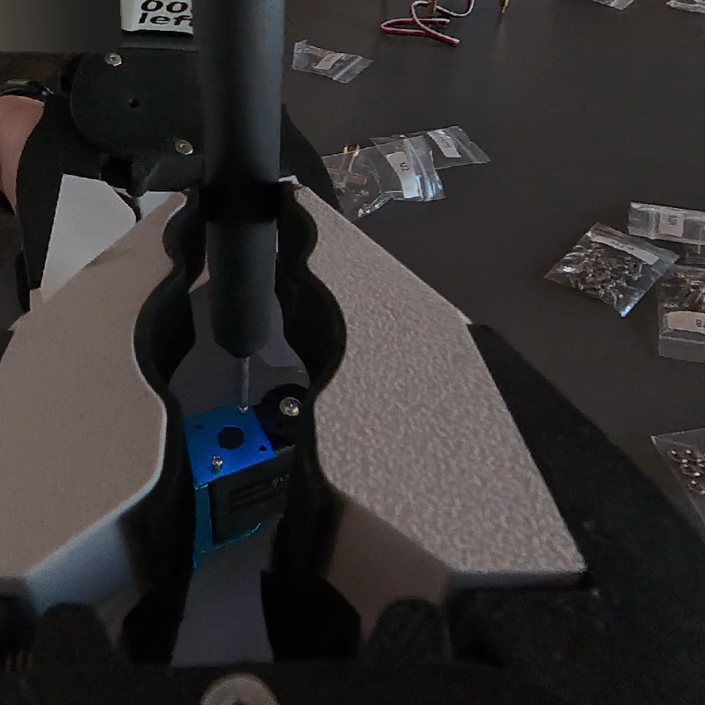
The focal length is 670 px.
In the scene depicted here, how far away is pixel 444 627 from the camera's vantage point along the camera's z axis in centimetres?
6.9

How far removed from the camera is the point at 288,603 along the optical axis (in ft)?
0.748

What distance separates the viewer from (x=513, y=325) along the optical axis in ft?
1.042

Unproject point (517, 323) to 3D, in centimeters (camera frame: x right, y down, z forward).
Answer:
(7.2, -1.7, 31.9)

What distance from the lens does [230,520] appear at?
222 millimetres

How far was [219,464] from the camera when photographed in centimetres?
20.4

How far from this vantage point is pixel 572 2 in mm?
563

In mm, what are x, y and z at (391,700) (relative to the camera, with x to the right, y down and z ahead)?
(2, 26, 57)

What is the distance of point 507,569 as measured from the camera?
0.234ft

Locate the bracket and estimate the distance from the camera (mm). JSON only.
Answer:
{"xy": [230, 448], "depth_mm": 209}

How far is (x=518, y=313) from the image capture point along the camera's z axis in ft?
1.058
